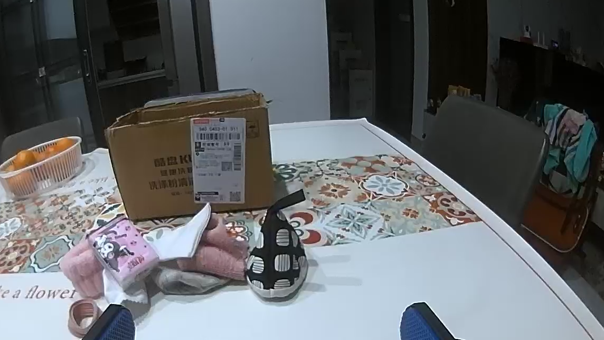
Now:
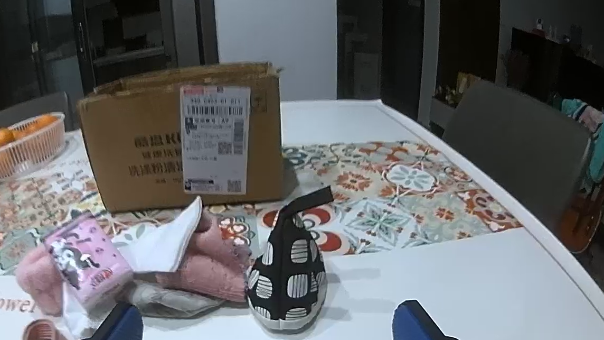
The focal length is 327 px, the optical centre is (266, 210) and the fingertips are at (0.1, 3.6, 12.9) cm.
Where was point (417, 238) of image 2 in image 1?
[384, 232]
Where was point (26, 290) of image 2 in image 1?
[70, 277]
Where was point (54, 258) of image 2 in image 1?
[97, 250]
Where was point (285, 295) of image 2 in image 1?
[273, 269]
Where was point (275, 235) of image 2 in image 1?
[265, 226]
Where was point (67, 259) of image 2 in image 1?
[108, 250]
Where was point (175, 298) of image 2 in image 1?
[192, 277]
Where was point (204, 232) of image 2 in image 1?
[213, 229]
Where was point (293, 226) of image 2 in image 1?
[277, 219]
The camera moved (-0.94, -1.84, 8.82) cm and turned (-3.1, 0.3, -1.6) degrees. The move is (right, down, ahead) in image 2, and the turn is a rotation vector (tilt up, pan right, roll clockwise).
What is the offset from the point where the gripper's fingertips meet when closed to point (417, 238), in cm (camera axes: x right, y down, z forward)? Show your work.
Same point in image 1: (384, 232)
Lens distortion: too large to triangulate
Depth by eye ≈ 31.8 cm
Right of the camera ≈ 16.0 cm
Down from the camera ≈ 3.0 cm
From the fingertips = (right, down, depth) - fingertips = (16.0, 3.0, 31.8) - (0.1, 3.6, 12.9) = (15.9, -0.6, 18.9) cm
Is that point where the fingertips would close? no
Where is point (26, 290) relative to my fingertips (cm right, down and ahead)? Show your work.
Same point in image 1: (70, 277)
Lens distortion: too large to triangulate
Depth by eye ≈ 22.2 cm
Right of the camera ≈ -21.0 cm
Down from the camera ≈ 7.0 cm
From the fingertips = (right, down, depth) - fingertips = (-21.0, 7.0, 22.2) - (0.1, 3.6, 12.9) = (-21.1, 3.4, 9.3) cm
Is that point where the fingertips would close? no
